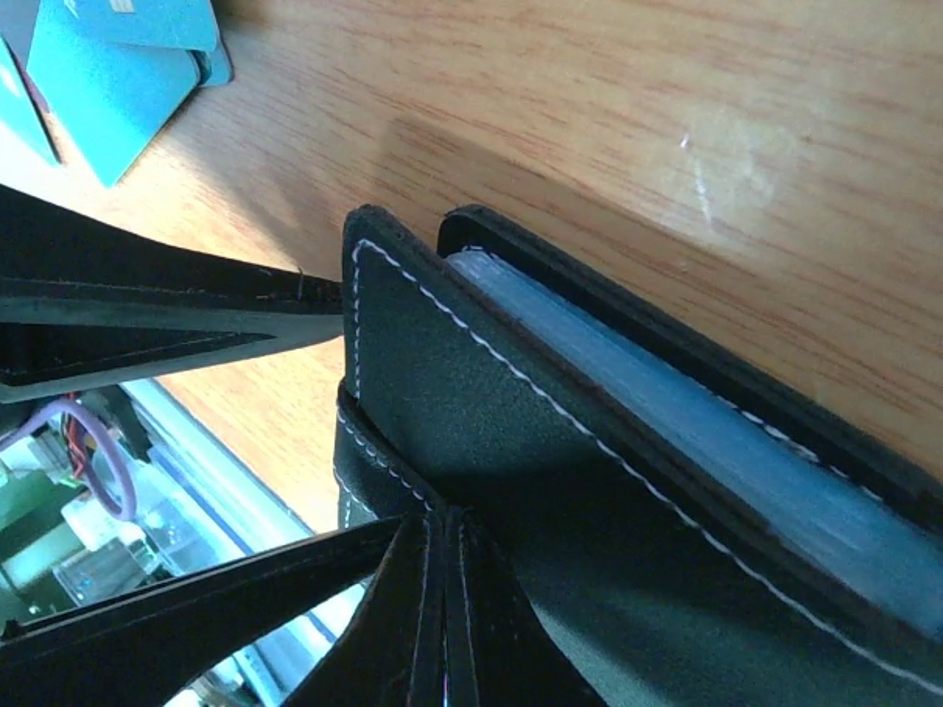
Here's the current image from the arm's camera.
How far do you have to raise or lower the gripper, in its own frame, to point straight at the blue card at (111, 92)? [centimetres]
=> 6.1 up
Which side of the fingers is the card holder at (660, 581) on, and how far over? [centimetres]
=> 2.2 right
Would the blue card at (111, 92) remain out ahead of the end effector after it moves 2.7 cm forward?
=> yes
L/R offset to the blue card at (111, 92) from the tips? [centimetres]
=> 7.2 left
